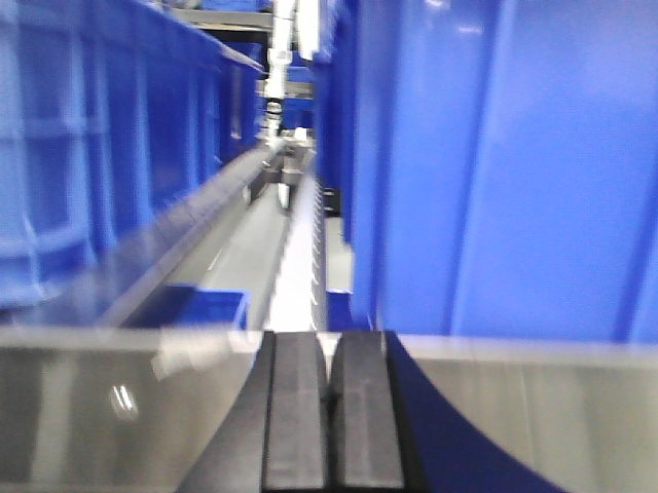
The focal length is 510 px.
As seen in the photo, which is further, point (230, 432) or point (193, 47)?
point (193, 47)

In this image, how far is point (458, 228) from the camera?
0.673 ft

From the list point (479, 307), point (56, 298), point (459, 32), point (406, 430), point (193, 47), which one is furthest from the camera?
point (193, 47)

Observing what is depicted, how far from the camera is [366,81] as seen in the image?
0.791ft

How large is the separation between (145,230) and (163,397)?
0.616 ft

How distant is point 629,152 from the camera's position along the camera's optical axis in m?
0.190

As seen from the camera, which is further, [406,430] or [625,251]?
[625,251]

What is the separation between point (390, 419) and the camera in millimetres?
83

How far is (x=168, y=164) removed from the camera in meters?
0.427

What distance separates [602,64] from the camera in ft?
0.541

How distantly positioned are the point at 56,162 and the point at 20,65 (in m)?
0.047

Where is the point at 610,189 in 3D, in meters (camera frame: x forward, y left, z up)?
(0.197, -0.107, 0.015)

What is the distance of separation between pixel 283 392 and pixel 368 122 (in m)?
0.175

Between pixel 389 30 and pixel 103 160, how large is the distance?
0.180 metres

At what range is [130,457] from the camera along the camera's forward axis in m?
0.187

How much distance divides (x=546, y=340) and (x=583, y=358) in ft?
0.057

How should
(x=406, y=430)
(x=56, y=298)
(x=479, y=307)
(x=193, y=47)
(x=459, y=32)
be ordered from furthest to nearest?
(x=193, y=47), (x=56, y=298), (x=479, y=307), (x=459, y=32), (x=406, y=430)

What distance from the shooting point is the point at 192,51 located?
1.579 ft

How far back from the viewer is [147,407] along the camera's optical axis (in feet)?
0.618

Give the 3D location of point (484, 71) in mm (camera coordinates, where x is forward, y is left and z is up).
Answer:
(186, -56, 57)

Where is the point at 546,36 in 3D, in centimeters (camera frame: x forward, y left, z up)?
(17.5, -7.4, 6.5)

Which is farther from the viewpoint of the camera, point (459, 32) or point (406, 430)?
point (459, 32)
